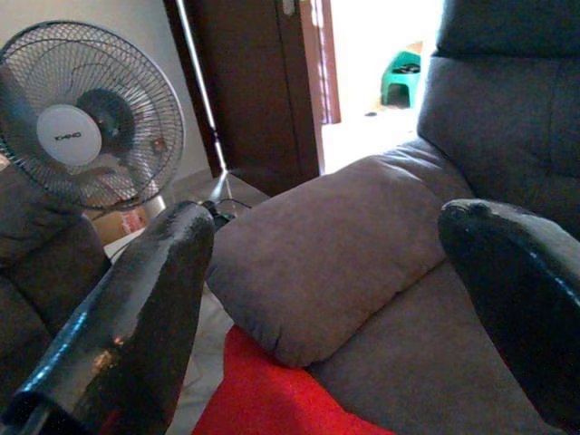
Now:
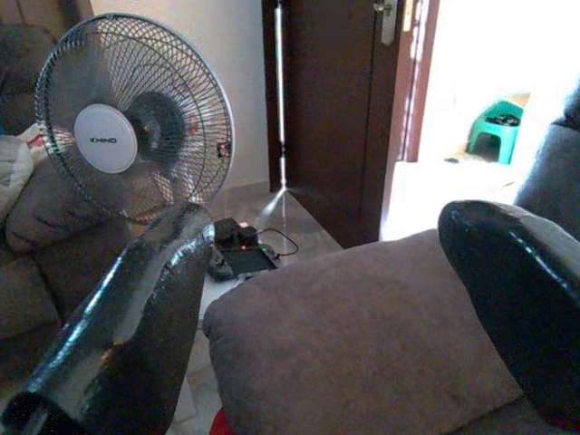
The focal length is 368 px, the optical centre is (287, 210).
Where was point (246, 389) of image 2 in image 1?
[247, 293]
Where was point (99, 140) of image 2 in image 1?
[63, 138]
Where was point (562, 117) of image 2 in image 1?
[436, 50]
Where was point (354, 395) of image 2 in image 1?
[328, 276]
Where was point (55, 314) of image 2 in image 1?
[42, 325]
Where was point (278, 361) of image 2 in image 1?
[266, 267]
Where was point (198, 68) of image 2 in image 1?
[135, 60]
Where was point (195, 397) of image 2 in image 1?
[195, 364]
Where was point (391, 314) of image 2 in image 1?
[341, 217]
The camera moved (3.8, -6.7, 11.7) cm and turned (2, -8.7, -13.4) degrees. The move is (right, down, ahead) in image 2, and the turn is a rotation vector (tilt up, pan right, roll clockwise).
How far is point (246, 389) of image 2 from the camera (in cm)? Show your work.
Same point in image 1: (247, 293)
Lens distortion: small
With the camera's turn undone = (247, 293) rotated by (-2, 8.7, 13.4) degrees = (283, 301)
Parallax in y = 301 - 389 = -88 px
Pixels from centre = 301 - 210 = 91 px
Depth = (focal length × move down - pixels from centre × move ahead) / parallax = (368 × (-6.7) - 91 × 11.7) / (-88) = (-2465.6 - 1064.7) / (-88) = -3530.3 / (-88) = 40.1 cm
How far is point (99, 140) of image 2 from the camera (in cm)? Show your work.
Same point in image 1: (63, 138)
Lens distortion: small
With the camera's turn undone = (63, 138) rotated by (-2, 8.7, 13.4) degrees = (153, 116)
Parallax in x = 153 - 99 = 54 px
Pixels from centre = 153 - 287 = -134 px
Depth = (focal length × move right - pixels from centre × move ahead) / parallax = (368 × 3.8 - (-134) × 11.7) / 54 = (1398.4 - (-1567.8)) / 54 = 2966.2 / 54 = 54.9 cm
